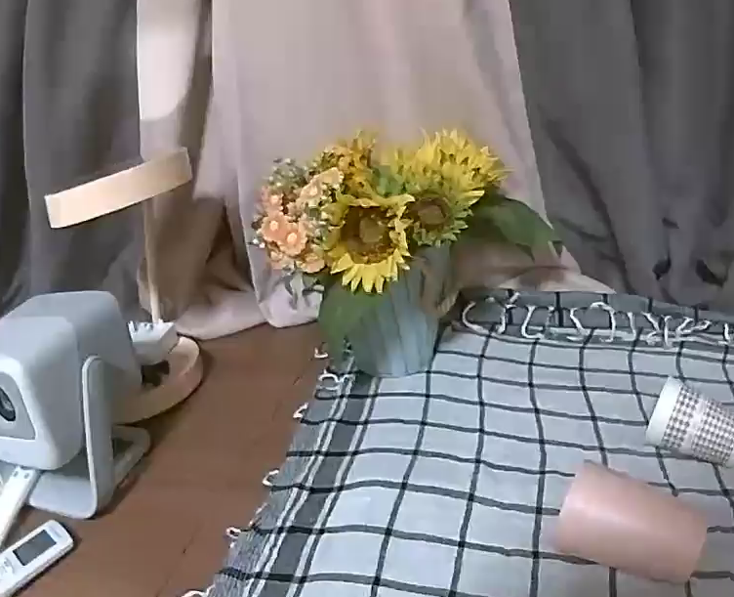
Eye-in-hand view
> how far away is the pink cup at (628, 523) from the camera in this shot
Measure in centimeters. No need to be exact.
The camera is 37 centimeters from the pink cup at (628, 523).
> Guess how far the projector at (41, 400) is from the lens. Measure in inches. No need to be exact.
It's roughly 18 inches from the lens.
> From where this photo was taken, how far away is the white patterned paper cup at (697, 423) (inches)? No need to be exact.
Estimated at 19 inches.
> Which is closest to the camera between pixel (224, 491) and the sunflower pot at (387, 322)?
It looks like pixel (224, 491) is nearer.
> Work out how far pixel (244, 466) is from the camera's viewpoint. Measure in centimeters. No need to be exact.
Somewhere near 58 centimeters.
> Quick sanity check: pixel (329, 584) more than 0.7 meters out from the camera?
no
